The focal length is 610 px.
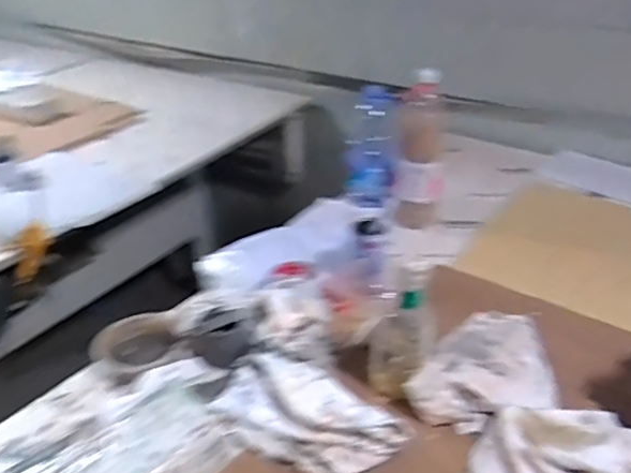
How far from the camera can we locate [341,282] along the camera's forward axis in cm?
115.2

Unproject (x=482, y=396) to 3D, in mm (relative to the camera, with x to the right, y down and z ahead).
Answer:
(217, 208, 801)

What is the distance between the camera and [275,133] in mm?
2205

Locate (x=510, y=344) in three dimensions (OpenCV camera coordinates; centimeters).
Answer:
(27.7, 15.5, 88.4)

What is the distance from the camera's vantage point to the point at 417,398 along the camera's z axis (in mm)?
790

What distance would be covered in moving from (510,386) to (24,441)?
2.144 ft

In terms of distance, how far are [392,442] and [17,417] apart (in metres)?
0.509

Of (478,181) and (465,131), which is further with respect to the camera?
(465,131)

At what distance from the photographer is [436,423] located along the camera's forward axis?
0.794 m

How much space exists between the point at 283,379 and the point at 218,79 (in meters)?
1.672

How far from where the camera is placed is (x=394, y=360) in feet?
2.766

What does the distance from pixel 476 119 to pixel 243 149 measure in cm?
98.4

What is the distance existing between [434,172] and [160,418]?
720 mm

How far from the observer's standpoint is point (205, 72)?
2.272 meters

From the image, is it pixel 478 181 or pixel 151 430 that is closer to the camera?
pixel 151 430

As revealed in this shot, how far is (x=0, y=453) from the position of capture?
0.771 metres

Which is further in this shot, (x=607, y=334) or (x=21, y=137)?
(x=21, y=137)

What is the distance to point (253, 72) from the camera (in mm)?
2139

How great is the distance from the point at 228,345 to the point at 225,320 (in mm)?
43

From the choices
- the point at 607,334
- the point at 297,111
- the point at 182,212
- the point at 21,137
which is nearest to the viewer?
the point at 607,334

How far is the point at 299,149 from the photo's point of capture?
7.116ft

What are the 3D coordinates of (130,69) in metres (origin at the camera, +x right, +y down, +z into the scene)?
(-0.732, -0.658, 2.426)

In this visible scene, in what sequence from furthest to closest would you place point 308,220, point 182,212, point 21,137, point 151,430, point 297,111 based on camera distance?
point 182,212 → point 297,111 → point 21,137 → point 308,220 → point 151,430
